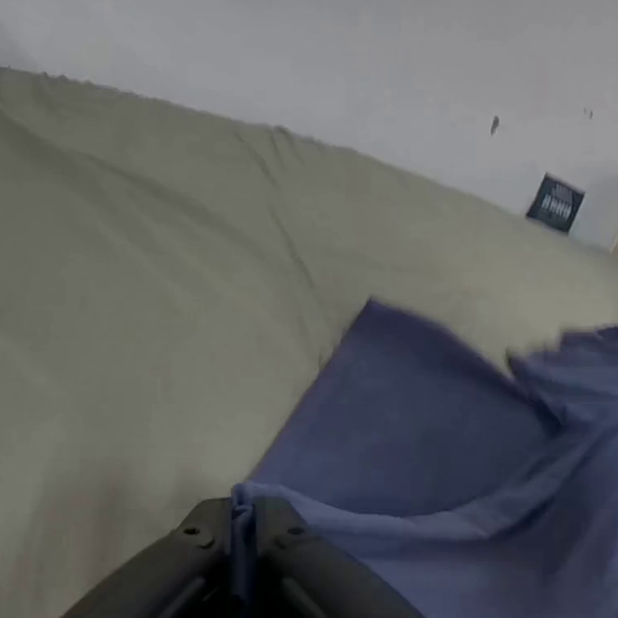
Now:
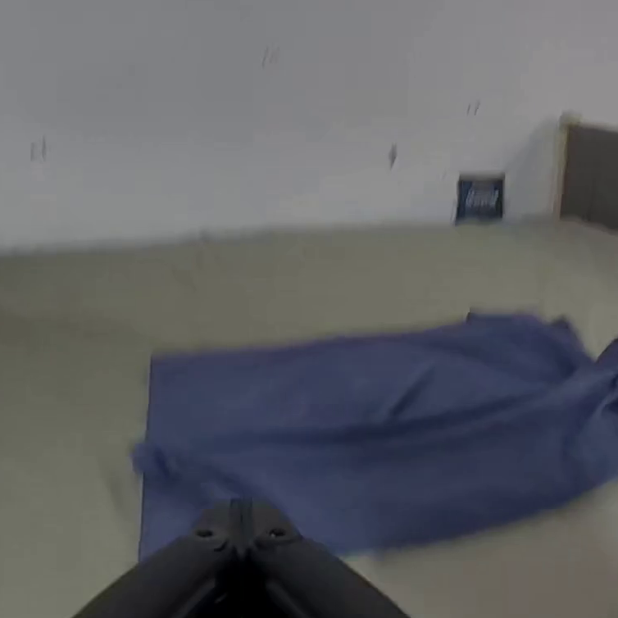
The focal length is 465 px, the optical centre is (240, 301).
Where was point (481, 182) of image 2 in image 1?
[563, 190]
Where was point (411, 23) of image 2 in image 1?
[563, 8]
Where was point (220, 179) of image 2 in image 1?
[314, 77]
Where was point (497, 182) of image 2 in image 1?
[576, 197]
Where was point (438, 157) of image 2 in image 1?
[534, 149]
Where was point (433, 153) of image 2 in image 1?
[530, 143]
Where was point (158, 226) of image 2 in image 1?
[227, 103]
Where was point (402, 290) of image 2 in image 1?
[494, 272]
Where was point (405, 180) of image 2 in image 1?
[495, 157]
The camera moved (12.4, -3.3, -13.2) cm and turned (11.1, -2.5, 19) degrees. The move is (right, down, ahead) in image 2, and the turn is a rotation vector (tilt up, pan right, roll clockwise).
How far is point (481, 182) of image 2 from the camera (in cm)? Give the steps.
Match in image 1: (563, 190)
Lens distortion: too large to triangulate
Estimated depth ~ 129.9 cm
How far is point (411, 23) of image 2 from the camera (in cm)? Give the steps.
Match in image 1: (563, 8)
Lens distortion: too large to triangulate
Estimated depth ~ 109.8 cm
